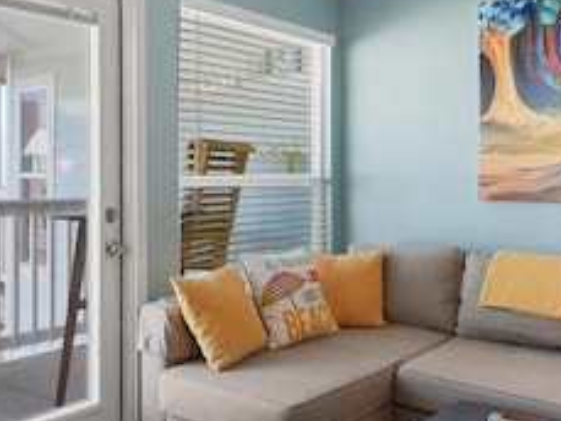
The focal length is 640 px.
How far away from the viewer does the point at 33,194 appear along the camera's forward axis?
2619mm

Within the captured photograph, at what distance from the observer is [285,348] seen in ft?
9.29

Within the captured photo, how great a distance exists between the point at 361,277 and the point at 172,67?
1.39m

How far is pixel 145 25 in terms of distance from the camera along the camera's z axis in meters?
2.82

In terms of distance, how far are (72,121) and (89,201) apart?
1.14ft

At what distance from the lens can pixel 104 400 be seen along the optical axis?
9.25 ft

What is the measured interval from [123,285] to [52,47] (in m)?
1.05

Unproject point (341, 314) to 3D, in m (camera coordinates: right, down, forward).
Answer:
(0.31, 0.51, 3.22)

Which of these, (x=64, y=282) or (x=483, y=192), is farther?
(x=483, y=192)

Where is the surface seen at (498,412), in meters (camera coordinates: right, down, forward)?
(0.73, 0.67, 2.16)

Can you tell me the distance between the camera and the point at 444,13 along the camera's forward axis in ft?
11.5

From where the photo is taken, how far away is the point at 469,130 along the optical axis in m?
3.43

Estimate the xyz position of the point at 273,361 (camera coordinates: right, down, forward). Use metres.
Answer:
(-0.03, 0.61, 2.68)

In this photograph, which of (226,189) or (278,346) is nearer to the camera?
(278,346)

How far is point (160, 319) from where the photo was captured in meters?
2.70

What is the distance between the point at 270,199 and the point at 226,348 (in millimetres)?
1291

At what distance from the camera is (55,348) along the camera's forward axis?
2.78 m

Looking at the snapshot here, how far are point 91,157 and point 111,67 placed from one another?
0.40m

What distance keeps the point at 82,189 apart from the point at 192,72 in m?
0.82

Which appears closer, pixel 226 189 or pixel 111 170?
pixel 111 170

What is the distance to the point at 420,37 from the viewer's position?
11.8ft
